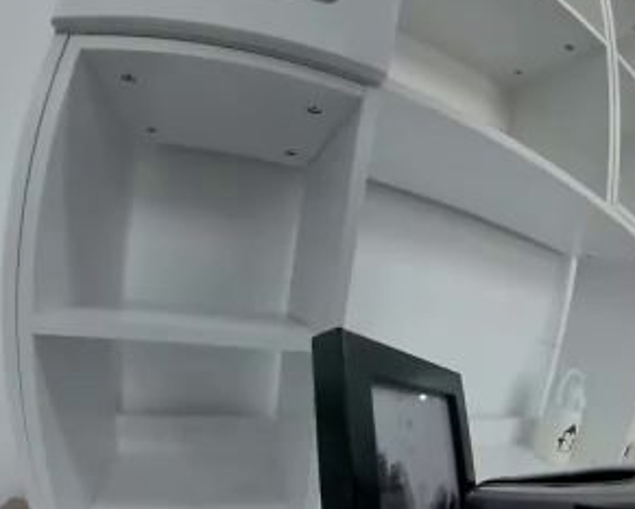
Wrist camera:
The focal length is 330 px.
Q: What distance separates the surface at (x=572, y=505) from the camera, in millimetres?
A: ~79 millimetres
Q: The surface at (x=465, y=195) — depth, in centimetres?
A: ~54.4 centimetres
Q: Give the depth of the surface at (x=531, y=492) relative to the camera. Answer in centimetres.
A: ~9.6 centimetres
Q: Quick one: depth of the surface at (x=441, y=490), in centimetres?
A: ~10.6 centimetres
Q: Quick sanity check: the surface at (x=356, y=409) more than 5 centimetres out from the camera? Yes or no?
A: yes
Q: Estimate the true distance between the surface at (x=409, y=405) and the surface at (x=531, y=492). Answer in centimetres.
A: ~6.9 centimetres
